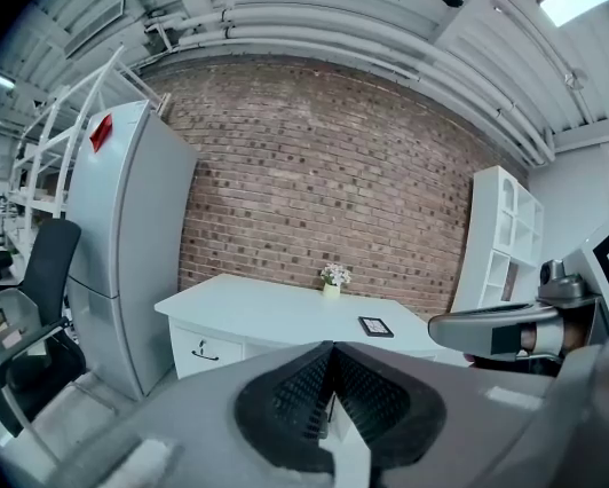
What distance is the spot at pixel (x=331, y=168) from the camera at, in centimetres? Estimated at 107.8 centimetres.
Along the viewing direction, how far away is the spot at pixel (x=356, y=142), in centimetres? It's about 106.6 centimetres away.
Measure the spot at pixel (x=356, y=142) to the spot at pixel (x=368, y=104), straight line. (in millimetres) That's roughly 362 millimetres.
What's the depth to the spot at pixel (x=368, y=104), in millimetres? The depth is 1050 millimetres.
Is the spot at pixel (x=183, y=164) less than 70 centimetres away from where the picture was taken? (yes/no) no
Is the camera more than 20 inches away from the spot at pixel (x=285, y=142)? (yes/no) yes
